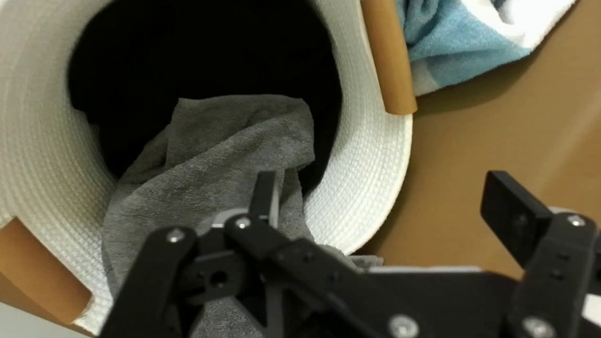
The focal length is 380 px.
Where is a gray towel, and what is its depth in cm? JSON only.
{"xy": [232, 137], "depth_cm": 45.9}
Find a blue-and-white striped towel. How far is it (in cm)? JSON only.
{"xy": [481, 9], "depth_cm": 35.5}
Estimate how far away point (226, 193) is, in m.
0.47
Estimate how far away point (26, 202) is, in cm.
37.8
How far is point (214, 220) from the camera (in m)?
0.45
